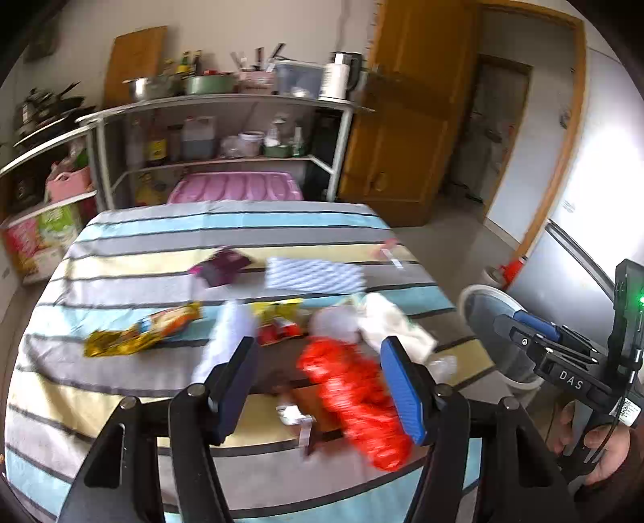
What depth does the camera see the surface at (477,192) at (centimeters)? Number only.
304.7
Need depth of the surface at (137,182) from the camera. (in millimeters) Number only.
949
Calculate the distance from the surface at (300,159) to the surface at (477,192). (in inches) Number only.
125.3
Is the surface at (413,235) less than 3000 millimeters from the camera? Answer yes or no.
yes
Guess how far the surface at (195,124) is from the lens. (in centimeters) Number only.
87.6
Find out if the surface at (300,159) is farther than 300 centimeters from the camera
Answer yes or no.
no
